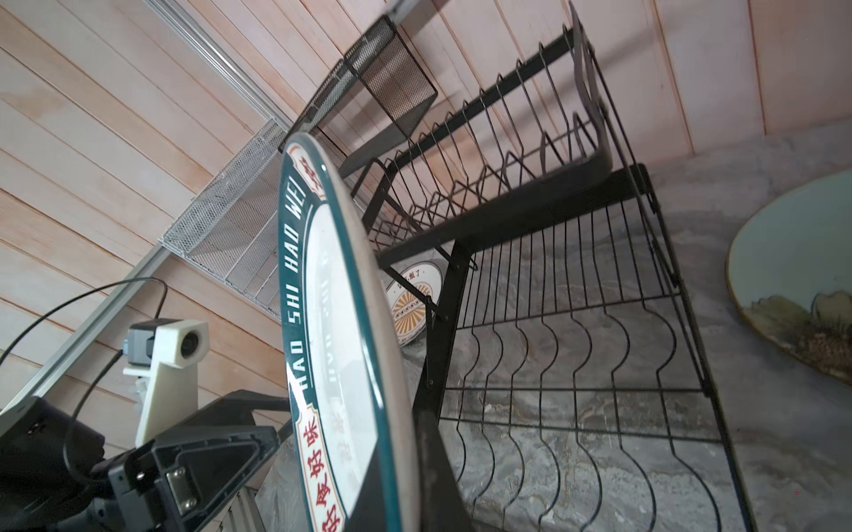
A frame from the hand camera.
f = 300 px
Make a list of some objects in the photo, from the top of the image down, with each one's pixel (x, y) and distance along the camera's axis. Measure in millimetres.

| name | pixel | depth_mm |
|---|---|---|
| metal mesh basket | [229, 232] | 651 |
| round orange patterned plate | [408, 312] | 625 |
| black metal dish rack | [566, 376] | 344 |

